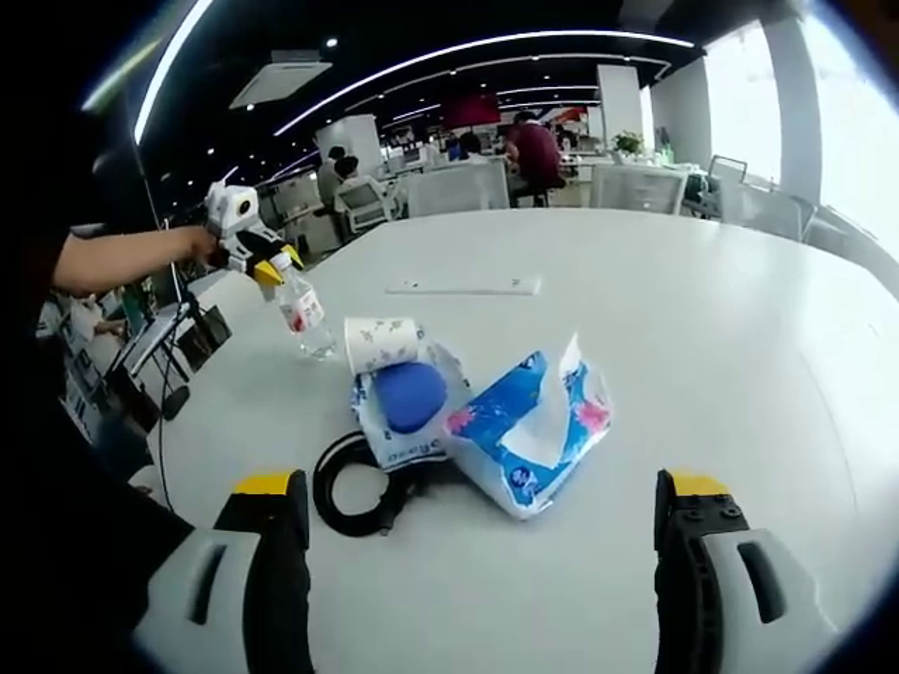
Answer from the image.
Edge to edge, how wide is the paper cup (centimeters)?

about 5.7 cm

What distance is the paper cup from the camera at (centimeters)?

about 33.4 cm

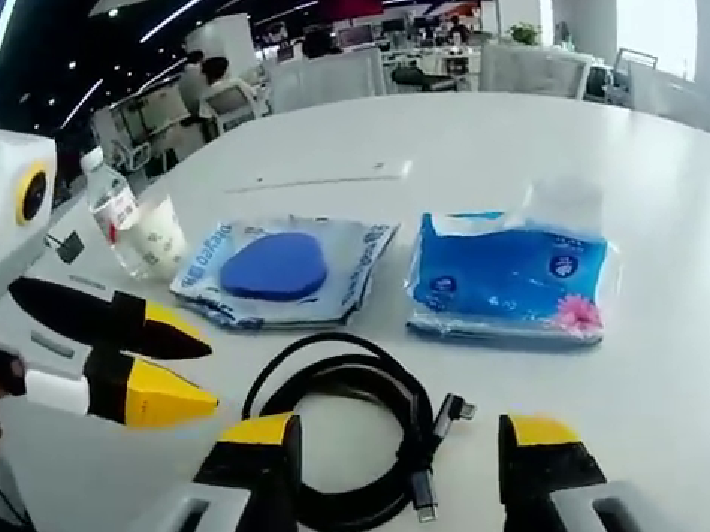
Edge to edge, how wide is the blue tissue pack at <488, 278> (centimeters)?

about 7.2 cm

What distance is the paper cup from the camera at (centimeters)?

about 26.4 cm

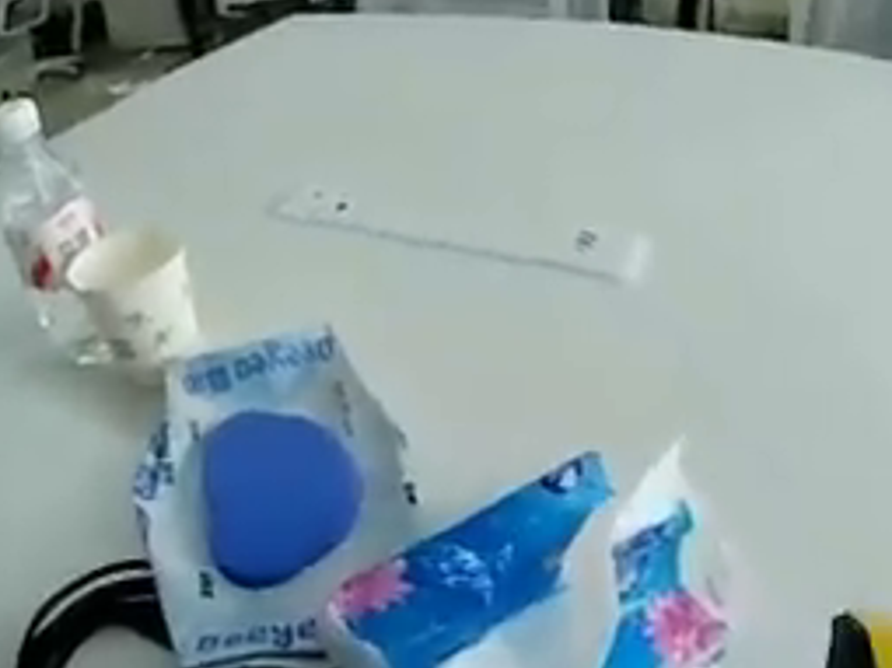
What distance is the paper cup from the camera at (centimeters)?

about 42.9 cm

